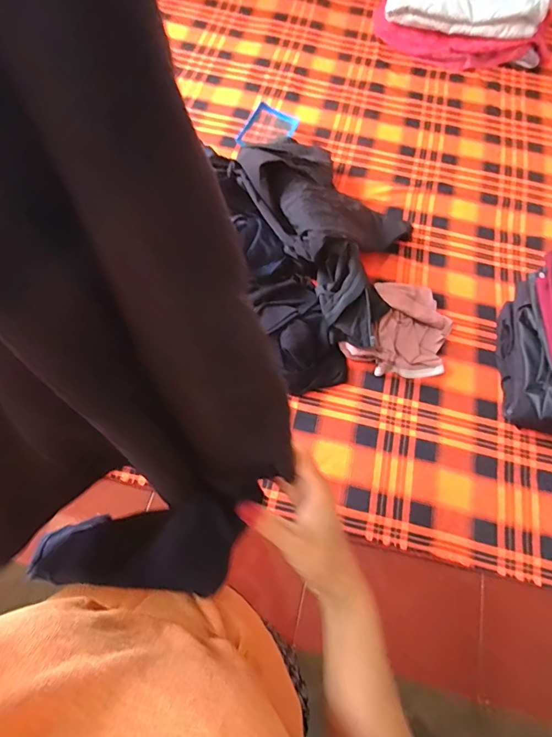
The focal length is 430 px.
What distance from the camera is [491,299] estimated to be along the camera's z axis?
98.5 cm

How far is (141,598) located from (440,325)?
0.779 metres

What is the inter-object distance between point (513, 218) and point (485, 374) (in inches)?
18.16

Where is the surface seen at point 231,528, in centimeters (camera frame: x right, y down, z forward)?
(-4.3, 15.5, 42.0)

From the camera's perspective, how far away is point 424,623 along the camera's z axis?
0.766 m

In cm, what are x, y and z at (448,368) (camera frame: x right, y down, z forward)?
(36.3, -0.1, 91.3)

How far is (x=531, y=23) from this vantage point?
48.86 inches

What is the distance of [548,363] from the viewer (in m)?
0.789

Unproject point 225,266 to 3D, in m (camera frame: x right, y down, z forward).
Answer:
(-0.024, -0.047, 0.201)

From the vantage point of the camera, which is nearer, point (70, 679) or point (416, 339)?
point (70, 679)

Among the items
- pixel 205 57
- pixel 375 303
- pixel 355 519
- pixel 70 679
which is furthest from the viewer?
pixel 205 57

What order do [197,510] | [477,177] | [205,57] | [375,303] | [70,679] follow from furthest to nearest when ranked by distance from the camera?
[205,57] → [477,177] → [375,303] → [197,510] → [70,679]

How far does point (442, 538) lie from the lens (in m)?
0.762

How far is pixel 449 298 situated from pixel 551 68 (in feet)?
3.109

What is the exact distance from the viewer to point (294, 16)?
1.381 meters

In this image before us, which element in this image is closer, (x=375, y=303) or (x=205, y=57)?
(x=375, y=303)

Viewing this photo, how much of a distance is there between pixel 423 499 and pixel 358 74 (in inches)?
47.75

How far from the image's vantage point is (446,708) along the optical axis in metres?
1.224

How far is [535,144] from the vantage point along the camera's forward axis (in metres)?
1.199

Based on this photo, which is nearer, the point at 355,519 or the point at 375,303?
the point at 355,519

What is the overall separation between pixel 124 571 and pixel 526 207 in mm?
1217

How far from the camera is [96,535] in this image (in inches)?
17.84

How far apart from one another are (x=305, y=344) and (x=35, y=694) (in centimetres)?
71.7
